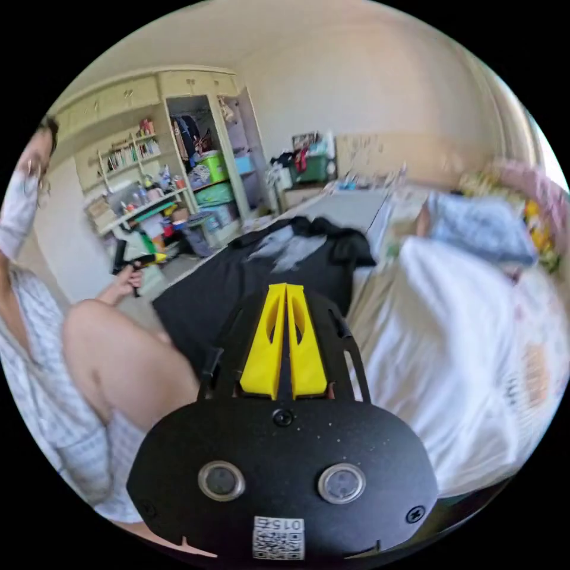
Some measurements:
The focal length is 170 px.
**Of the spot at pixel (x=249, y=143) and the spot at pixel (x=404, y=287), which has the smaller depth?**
the spot at pixel (x=404, y=287)

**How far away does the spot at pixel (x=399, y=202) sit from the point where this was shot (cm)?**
108cm

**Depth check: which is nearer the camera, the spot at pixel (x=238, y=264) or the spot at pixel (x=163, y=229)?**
the spot at pixel (x=238, y=264)

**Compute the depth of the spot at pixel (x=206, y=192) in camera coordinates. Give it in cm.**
233cm

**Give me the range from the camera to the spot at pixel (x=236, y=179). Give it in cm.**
246cm

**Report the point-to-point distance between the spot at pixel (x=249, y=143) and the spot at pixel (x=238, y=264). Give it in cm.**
340cm

